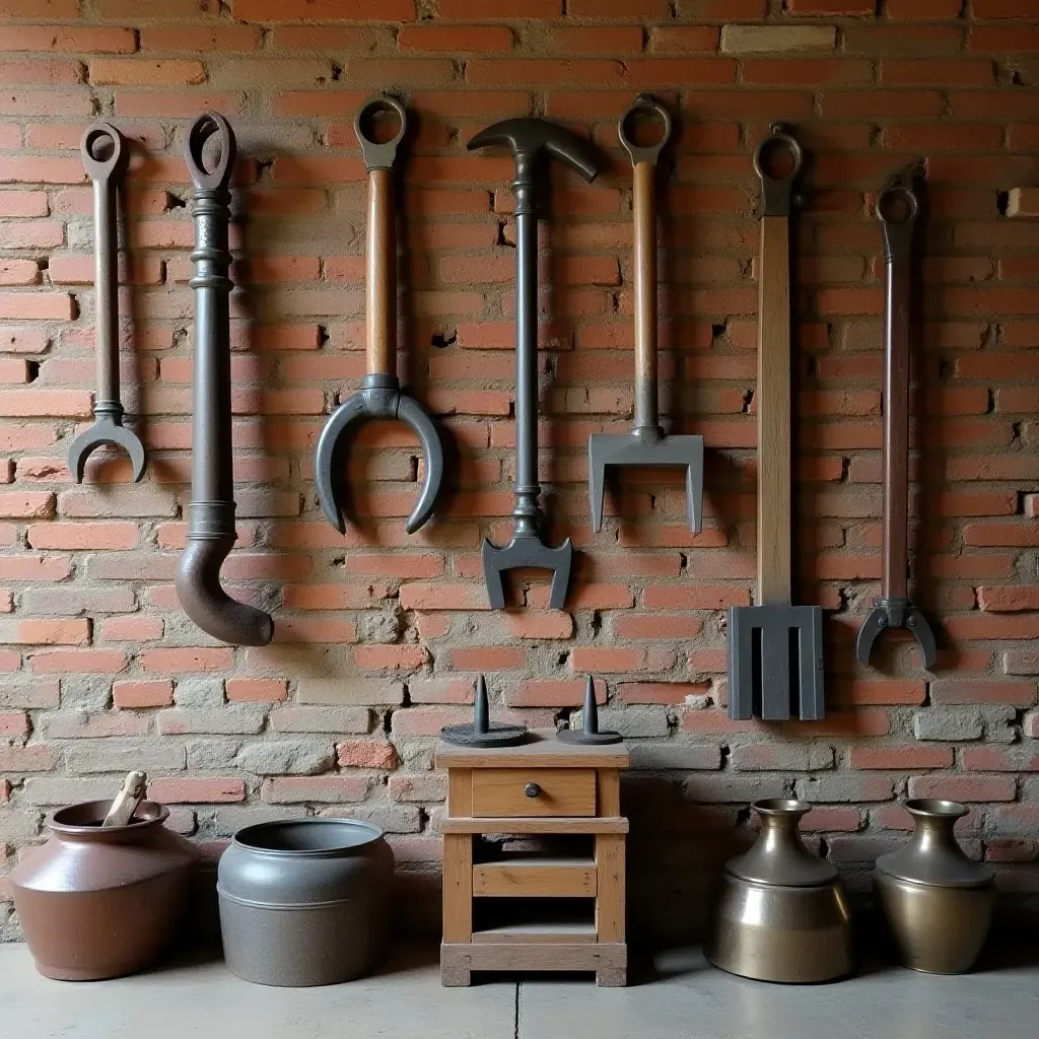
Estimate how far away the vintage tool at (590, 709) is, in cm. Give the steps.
Edges: (590, 675), (590, 744)
Actual size across the line of sight ≈ 14.2 cm
Apparent size = 744 - 675 = 69 px
Focal length ≈ 1040 px
Depth = focal length · actual size / apparent size = 1040 · 14.2 / 69 = 214.0 cm
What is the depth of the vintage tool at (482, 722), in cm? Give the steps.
Edges: (440, 732), (529, 732)
Actual size across the line of sight ≈ 17.8 cm
Apparent size = 529 - 440 = 89 px
Depth = focal length · actual size / apparent size = 1040 · 17.8 / 89 = 208.0 cm
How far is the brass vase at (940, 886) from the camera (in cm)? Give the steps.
Edges: (907, 800), (965, 972)
Actual size across the line of sight ≈ 35.3 cm
Apparent size = √((965 - 907)² + (972 - 800)²) = 182 px
Depth = focal length · actual size / apparent size = 1040 · 35.3 / 182 = 201.7 cm
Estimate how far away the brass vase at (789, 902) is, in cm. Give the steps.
Edges: (782, 798), (782, 984)
Actual size across the line of sight ≈ 35.6 cm
Apparent size = 984 - 798 = 186 px
Depth = focal length · actual size / apparent size = 1040 · 35.6 / 186 = 199.1 cm
